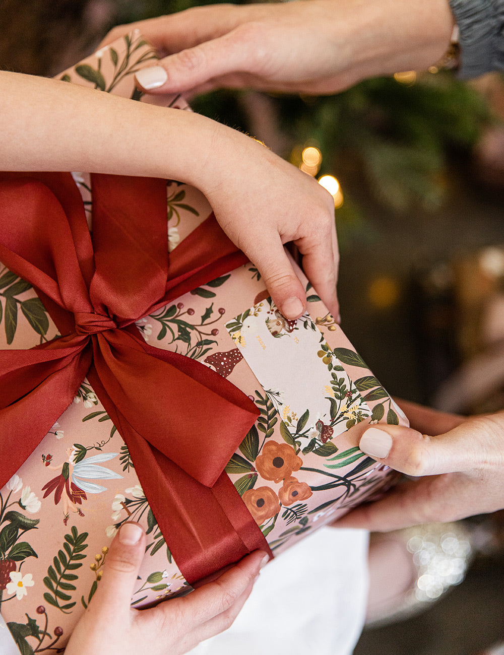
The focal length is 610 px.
Question: Please compare the ribbon knot seen at (92, 323) and the spot at (304, 30) and say which is nearer to the camera.
Options: the ribbon knot seen at (92, 323) | the spot at (304, 30)
Answer: the ribbon knot seen at (92, 323)

Question: What distance separates the spot at (157, 486) from the camera?
Options: 2.7 in | 1.4 in | 10.7 in | 5.4 in
Answer: 10.7 in

Question: So how far away from us is the spot at (232, 528) in this picture?
Options: 7.6 in | 21.0 in | 15.0 in | 10.7 in
Answer: 10.7 in

Question: If you measured straight from the spot at (232, 528) to the ribbon knot seen at (92, 323) with a ruler, what would you get?
Options: 2.5 in | 4.4 in
Answer: 4.4 in

Question: How far away does the spot at (244, 301) sit from the point where this was shot?
Options: 19.2 in | 31.1 in | 11.9 in | 50.2 in
Answer: 11.9 in

